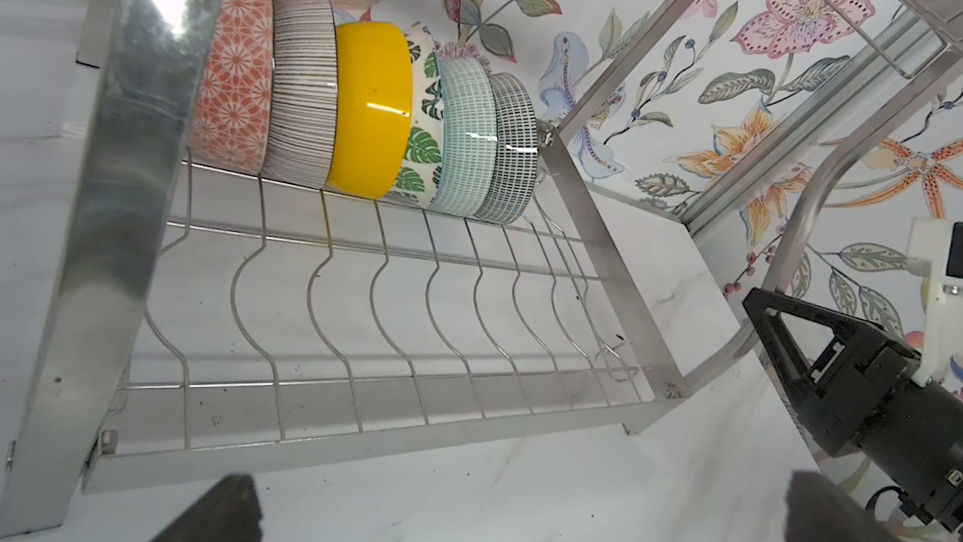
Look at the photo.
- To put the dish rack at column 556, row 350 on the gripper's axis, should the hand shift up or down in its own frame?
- down
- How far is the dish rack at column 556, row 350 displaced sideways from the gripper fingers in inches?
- 1.0 in right
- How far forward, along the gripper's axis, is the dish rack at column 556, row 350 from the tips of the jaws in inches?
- 11.3 in
